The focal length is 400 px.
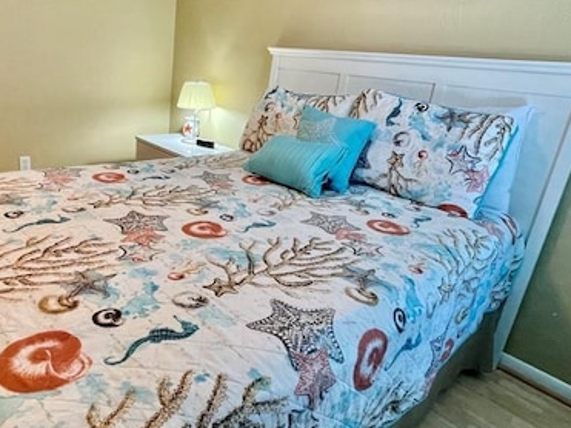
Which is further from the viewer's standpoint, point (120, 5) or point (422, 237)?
point (120, 5)

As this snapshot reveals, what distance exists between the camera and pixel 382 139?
1.80 metres

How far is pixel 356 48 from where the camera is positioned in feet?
7.33

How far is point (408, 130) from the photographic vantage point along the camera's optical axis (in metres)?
1.76

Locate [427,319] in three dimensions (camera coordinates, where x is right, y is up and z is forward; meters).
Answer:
(0.35, -0.27, 1.13)

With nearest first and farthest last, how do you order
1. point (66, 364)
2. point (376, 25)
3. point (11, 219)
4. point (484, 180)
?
point (66, 364) → point (11, 219) → point (484, 180) → point (376, 25)

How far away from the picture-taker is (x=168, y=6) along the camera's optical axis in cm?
298

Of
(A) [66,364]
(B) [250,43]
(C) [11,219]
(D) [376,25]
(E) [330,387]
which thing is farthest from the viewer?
(B) [250,43]

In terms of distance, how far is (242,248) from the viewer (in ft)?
3.57

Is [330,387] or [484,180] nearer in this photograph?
[330,387]

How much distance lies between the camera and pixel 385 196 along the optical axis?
1729 mm

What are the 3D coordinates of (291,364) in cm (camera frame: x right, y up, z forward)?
(0, -27, 76)

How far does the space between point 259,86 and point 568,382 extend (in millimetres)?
2185

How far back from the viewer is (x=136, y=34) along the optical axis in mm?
2856

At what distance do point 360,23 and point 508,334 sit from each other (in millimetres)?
1675

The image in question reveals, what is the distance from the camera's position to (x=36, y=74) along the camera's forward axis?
2.40 meters

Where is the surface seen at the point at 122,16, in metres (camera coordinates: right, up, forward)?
(-1.23, 1.49, 2.72)

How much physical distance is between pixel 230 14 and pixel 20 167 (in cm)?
186

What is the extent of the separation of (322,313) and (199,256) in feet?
1.11

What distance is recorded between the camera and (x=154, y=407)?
588 mm

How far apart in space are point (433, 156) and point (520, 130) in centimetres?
35

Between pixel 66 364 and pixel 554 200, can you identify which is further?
pixel 554 200

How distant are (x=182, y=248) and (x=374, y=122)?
1.15 metres
